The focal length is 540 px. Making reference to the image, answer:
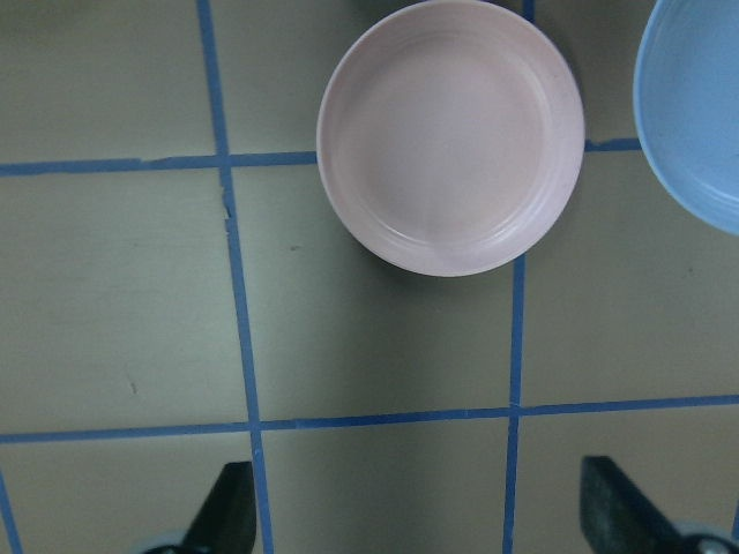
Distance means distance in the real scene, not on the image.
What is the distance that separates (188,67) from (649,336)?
459mm

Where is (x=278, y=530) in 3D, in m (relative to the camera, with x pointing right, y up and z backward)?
(-0.093, -0.249, -0.530)

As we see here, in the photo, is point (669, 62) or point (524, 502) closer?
point (669, 62)

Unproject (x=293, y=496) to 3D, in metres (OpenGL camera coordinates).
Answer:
(-0.076, -0.212, -0.520)

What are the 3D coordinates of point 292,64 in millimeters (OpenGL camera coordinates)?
(-62, 166, -414)

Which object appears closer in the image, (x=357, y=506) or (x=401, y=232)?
(x=401, y=232)

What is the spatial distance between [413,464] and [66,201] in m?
0.386

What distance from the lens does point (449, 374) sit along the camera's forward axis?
1.620 ft

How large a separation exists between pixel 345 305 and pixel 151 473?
24.7 cm

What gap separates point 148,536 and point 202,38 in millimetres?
460

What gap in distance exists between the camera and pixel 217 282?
0.457 meters

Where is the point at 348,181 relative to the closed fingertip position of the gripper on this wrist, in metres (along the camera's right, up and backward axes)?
(-0.032, 0.135, -0.264)

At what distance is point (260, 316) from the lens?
0.468 meters

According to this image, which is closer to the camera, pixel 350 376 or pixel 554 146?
pixel 554 146

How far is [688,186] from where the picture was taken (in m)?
0.414

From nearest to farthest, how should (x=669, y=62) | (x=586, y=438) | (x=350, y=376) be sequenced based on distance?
(x=669, y=62) < (x=350, y=376) < (x=586, y=438)

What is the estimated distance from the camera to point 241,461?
0.506 m

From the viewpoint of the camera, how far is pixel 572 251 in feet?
1.533

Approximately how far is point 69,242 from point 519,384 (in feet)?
1.351

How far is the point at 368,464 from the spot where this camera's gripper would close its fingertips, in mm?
376

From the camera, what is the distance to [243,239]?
44.9 cm

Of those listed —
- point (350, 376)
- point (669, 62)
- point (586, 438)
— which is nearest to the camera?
point (669, 62)

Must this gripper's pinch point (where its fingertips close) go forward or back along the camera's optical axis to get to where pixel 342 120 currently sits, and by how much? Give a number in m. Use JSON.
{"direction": "forward", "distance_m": 0.251}

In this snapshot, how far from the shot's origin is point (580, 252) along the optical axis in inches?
18.42

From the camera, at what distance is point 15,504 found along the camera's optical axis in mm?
507

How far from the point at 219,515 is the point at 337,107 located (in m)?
0.338

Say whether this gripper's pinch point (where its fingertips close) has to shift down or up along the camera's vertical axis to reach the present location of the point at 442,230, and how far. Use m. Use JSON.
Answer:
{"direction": "up", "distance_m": 0.099}
